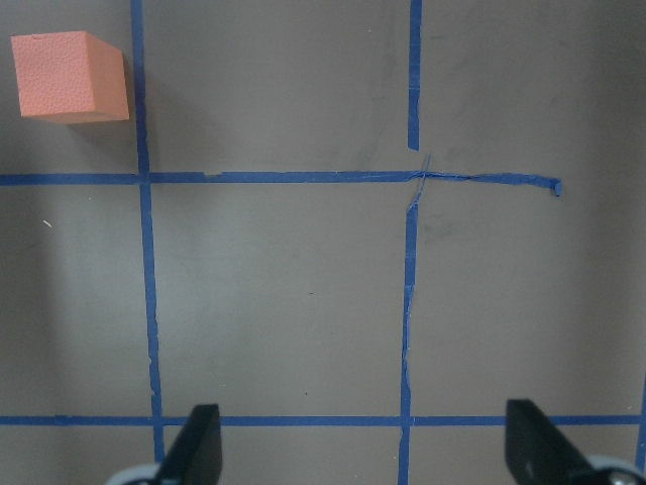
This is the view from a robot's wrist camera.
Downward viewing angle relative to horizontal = 81°
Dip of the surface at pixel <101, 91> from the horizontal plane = 88°
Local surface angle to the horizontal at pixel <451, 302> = 0°
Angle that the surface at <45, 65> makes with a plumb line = 88°
